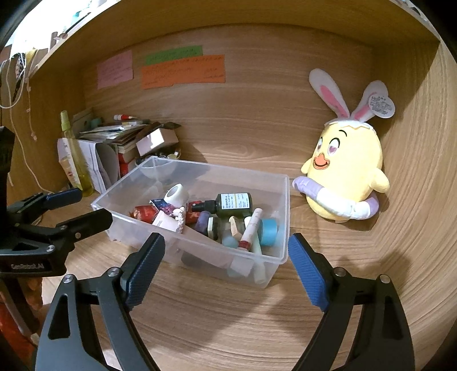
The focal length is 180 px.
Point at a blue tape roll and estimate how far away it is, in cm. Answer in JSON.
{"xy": [268, 228], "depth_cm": 22.5}
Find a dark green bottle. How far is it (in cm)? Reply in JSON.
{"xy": [234, 202], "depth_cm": 26.3}
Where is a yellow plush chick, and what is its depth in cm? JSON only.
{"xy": [346, 165], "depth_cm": 20.9}
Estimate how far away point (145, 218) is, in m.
0.248
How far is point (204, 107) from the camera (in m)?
0.357
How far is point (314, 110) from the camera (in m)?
0.302
